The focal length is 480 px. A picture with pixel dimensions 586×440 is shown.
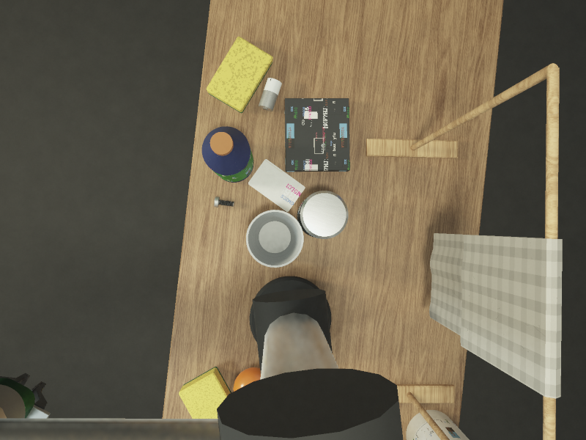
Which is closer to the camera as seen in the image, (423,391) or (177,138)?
(423,391)

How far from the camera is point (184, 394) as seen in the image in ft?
2.599

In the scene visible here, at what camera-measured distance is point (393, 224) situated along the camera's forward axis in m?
0.850

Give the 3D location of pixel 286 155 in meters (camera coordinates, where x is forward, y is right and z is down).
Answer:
(0.822, -0.011, -0.110)

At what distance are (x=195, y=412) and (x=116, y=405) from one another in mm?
1020

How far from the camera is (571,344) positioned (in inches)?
67.66

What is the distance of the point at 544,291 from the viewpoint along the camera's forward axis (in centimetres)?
41.2

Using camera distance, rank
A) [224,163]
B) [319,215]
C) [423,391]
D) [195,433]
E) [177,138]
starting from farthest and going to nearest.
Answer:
[177,138] → [423,391] → [319,215] → [224,163] → [195,433]

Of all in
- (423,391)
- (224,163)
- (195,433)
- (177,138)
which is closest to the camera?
(195,433)

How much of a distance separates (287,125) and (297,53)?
133 mm

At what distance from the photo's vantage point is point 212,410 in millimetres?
794

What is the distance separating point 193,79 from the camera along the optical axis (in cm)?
167.9

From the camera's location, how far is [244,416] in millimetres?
261

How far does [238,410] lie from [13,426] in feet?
0.557

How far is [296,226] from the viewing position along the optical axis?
75.8cm

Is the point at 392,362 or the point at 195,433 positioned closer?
the point at 195,433

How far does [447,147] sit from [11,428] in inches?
29.21

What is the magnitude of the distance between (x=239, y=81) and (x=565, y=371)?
1.587m

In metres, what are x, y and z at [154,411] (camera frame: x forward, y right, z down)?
(1.659, -0.476, 0.657)

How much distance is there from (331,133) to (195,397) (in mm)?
493

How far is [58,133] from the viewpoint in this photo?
1.659 metres

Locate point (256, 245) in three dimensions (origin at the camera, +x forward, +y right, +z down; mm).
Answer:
(792, -61, 41)
